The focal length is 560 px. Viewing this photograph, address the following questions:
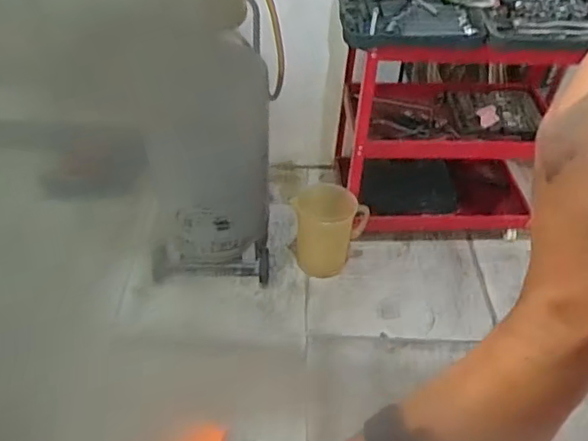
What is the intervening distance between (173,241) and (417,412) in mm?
1430

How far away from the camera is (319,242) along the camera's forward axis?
5.801ft

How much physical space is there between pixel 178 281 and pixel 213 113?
507mm

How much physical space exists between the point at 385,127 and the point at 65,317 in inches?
42.51

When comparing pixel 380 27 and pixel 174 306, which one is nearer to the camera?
pixel 380 27

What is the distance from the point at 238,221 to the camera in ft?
5.574

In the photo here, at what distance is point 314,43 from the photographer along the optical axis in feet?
6.534

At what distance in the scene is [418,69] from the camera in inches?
79.82

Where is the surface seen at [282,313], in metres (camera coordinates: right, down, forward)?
(-0.034, 0.272, 1.637)

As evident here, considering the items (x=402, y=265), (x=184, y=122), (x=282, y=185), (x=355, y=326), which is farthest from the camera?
(x=282, y=185)

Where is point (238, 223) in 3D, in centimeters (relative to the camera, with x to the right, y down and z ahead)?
(-17.1, 0.8, 170.2)

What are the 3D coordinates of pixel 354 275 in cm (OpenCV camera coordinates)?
(19.3, 17.8, 179.9)

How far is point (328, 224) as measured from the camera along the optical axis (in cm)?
173.7

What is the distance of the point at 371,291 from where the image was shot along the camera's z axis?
1774mm

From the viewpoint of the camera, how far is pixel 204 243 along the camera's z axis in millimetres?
1639

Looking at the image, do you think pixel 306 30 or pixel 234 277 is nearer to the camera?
pixel 234 277

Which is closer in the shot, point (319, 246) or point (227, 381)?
point (227, 381)

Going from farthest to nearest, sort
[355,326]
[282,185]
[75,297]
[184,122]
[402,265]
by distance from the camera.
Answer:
[282,185]
[402,265]
[355,326]
[184,122]
[75,297]

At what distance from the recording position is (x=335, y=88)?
194.5 cm

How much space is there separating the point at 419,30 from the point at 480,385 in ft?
4.365

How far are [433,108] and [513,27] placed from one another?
420mm

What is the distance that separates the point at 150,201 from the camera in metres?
1.564

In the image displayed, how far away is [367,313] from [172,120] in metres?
0.817
